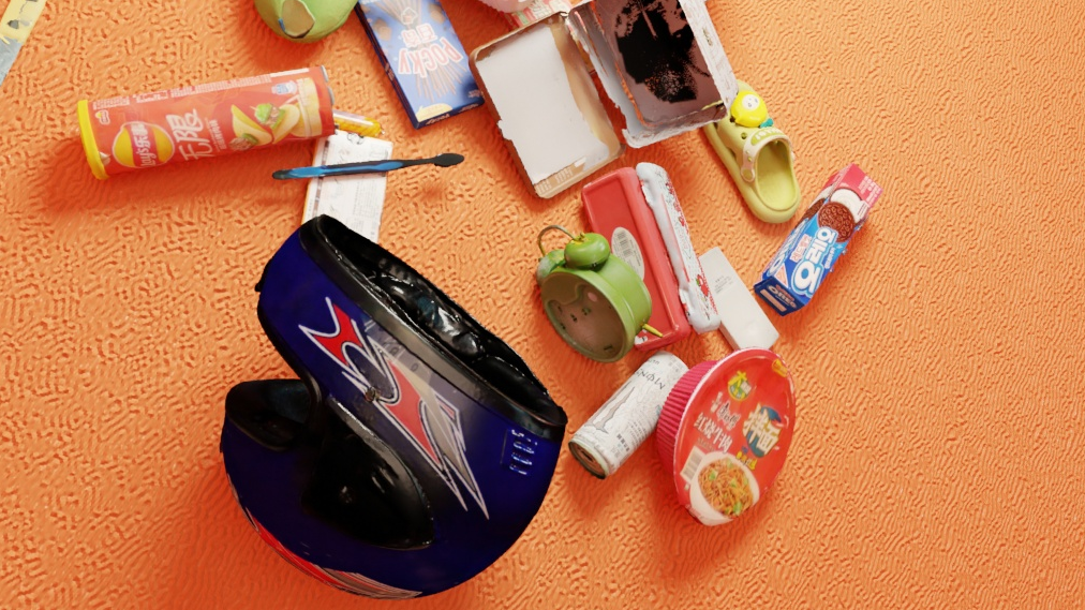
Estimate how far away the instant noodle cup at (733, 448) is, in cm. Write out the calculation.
Edge pixels: (724, 357), (724, 523)
Actual span across the line of sight ≈ 17.9 cm
Apparent span = 523 - 357 = 166 px
Focal length ≈ 980 px
Depth = focal length * actual span / apparent span = 980 * 17.9 / 166 = 105.7 cm
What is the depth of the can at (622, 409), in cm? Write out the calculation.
Edge pixels: (684, 363), (582, 466)
Actual span across the line of sight ≈ 15.5 cm
Apparent span = sqrt((684 - 582)^2 + (466 - 363)^2) = 145 px
Depth = focal length * actual span / apparent span = 980 * 15.5 / 145 = 104.8 cm
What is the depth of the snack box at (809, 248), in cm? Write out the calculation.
Edge pixels: (866, 174), (771, 307)
Actual span across the line of sight ≈ 20.0 cm
Apparent span = sqrt((866 - 771)^2 + (307 - 174)^2) = 163 px
Depth = focal length * actual span / apparent span = 980 * 20.0 / 163 = 120.2 cm
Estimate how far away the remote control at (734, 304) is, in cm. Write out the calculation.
Edge pixels: (701, 254), (764, 349)
Actual span across the line of sight ≈ 13.3 cm
Apparent span = sqrt((764 - 701)^2 + (349 - 254)^2) = 114 px
Depth = focal length * actual span / apparent span = 980 * 13.3 / 114 = 114.3 cm
